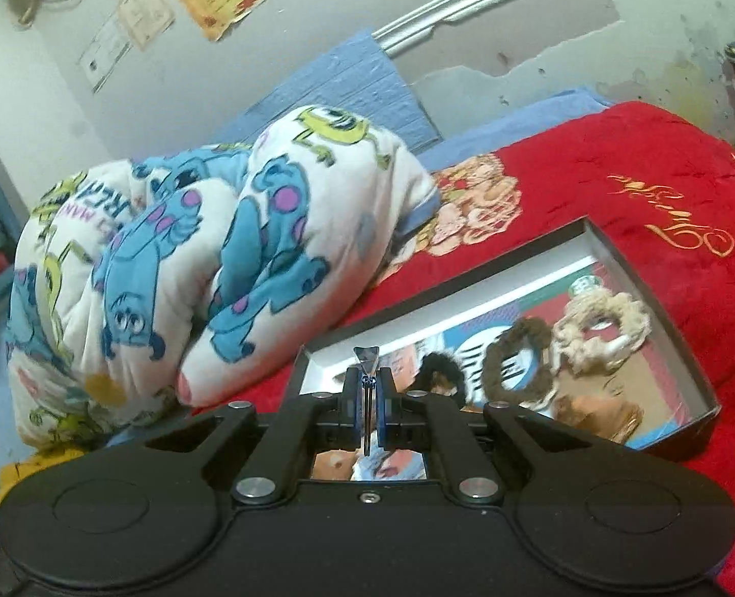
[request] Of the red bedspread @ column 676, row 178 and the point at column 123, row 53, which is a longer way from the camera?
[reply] The point at column 123, row 53.
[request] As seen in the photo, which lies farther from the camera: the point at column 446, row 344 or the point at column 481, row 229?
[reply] The point at column 481, row 229.
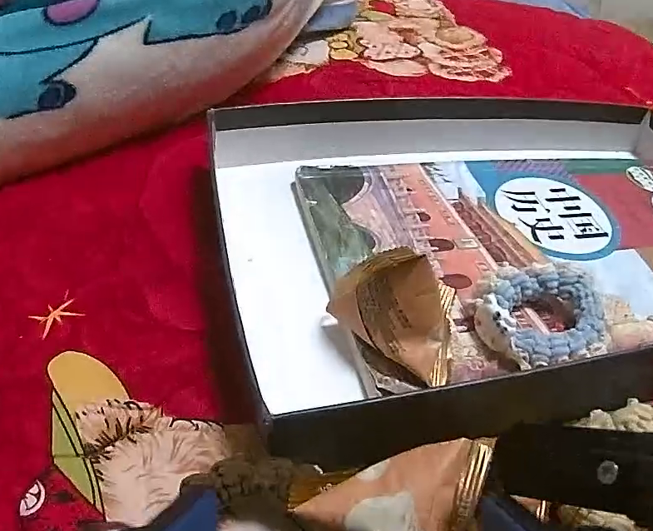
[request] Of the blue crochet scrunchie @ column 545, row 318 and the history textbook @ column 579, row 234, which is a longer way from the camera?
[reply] The history textbook.
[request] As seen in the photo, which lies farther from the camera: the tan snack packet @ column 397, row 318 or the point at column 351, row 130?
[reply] The point at column 351, row 130.
